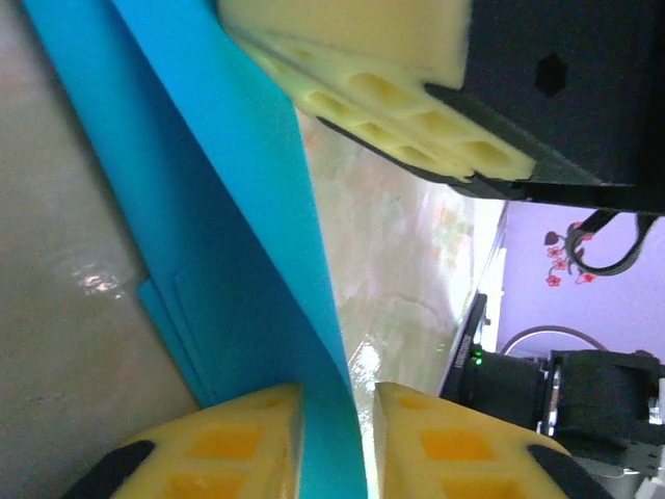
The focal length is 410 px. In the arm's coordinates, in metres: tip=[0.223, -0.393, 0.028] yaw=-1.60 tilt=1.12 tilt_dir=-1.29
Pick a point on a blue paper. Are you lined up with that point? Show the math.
Blue paper: pixel (197, 241)
Going straight down, the gripper lands at: (337, 376)
Gap right in the image ≈ -0.025 m
Gap up in the image ≈ 0.035 m
Image right, in the arm's axes = (cos(yaw), sin(yaw)) = (cos(-1.60), sin(-1.60)) = (-0.029, -1.000)
Image up, in the arm's axes = (-sin(yaw), cos(yaw)) = (1.000, -0.029)
Move = gap right × image right + gap up × image up = -0.025 × (-0.029, -1.000) + 0.035 × (1.000, -0.029) = (0.036, 0.024) m
New position = tip + move = (0.223, -0.393) + (0.036, 0.024) = (0.259, -0.369) m
Length of the move = √(0.036² + 0.024²) = 0.043 m
Lined up (within 0.02 m)? 0.043 ≥ 0.02, so no
